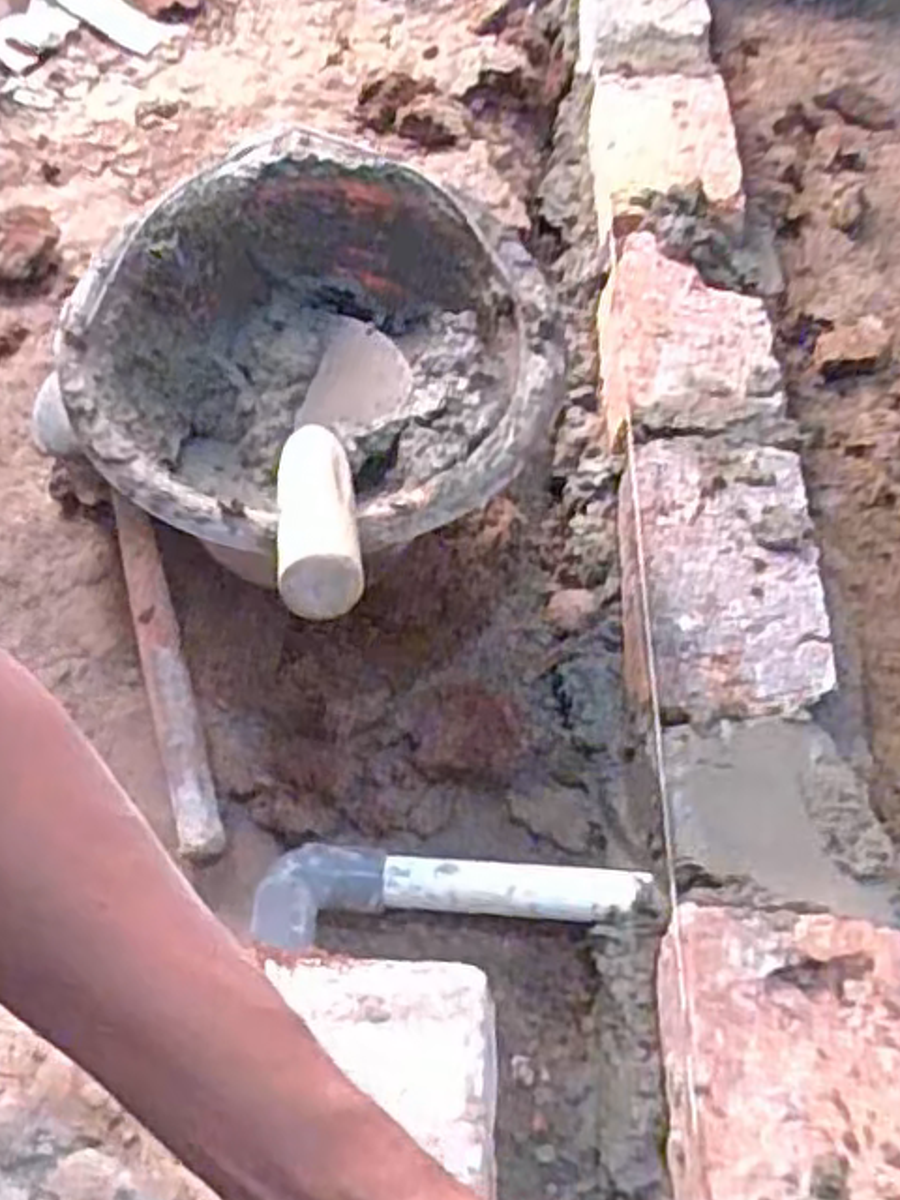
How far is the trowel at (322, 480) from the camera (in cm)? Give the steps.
Edge pixels: (366, 323), (298, 617)
Actual size ≈ 15.2 cm
Apparent size = √((366 − 298)² + (617 − 323)²) = 302 px
Focal length ≈ 1110 px
Distance from the camera = focal length × actual size / apparent size = 1110 × 15.2 / 302 = 55.9 cm
